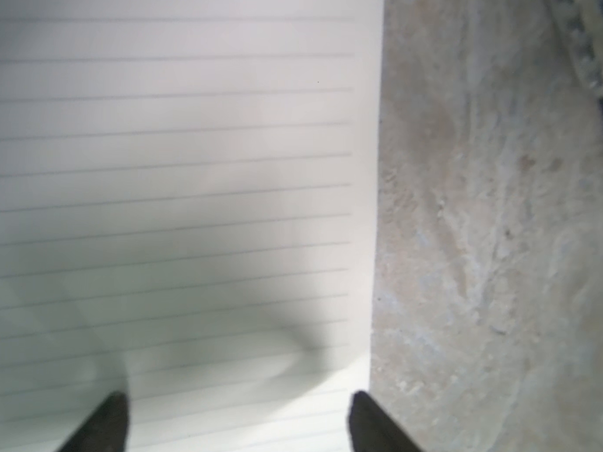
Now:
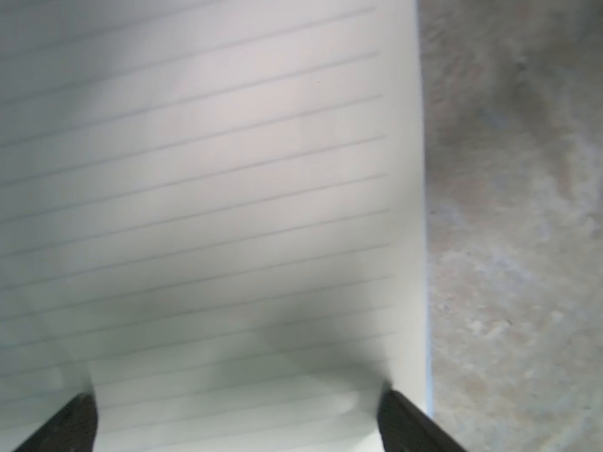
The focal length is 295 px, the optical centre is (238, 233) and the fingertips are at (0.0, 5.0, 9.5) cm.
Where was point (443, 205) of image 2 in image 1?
[386, 294]
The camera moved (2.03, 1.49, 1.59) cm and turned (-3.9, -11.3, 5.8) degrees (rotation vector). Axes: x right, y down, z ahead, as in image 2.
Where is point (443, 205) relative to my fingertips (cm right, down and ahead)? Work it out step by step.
Match in image 1: (386, 294)
Lens distortion: small, but non-square pixels can throw off triangulation
Estimated depth ≈ 8.3 cm
Right of the camera = (x − centre x) × depth ÷ focal length = (443 − 238) × 8.3 ÷ 295 = 5.8 cm
Down from the camera = (y − centre y) × depth ÷ focal length = (205 − 233) × 8.3 ÷ 295 = -0.8 cm
Offset = (right, down, depth) − fingertips = (5.8, -0.8, 8.3) − (0.0, 5.0, 9.5) = (5.8, -5.8, -1.2) cm
Between the fingers? no
